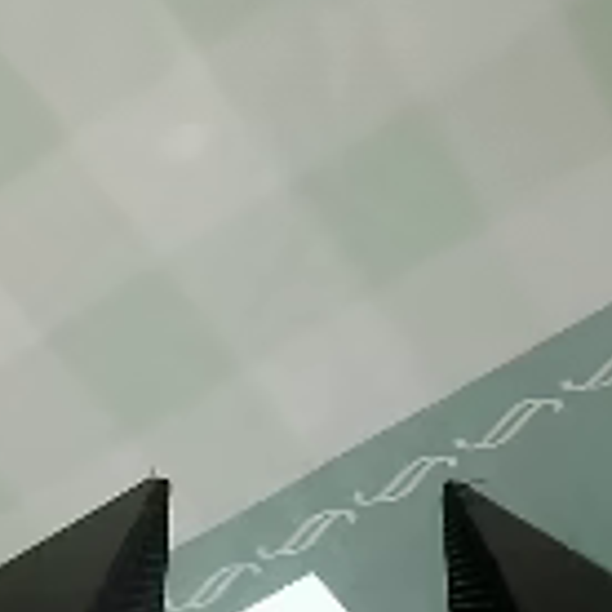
Depth reading at the point at 396,161? Report lengths in mm. Answer in a sentence.
=> Relative to the camera, the point at 396,161 sits at a depth of 274 mm.
I'd like the distance from the camera to the point at 357,538. Report lengths in mm. Answer in a sentence.
=> The image puts the point at 357,538 at a depth of 324 mm.
Depth of the point at 184,552 from the viewer? Report lengths in mm. Answer in a sentence.
=> The camera's distance to the point at 184,552 comes out to 324 mm.
Measure the point at 459,348 to the point at 86,99, straight line. Report lengths in mm. Answer in a sentence.
=> As the crow flies, the point at 459,348 to the point at 86,99 is 120 mm.
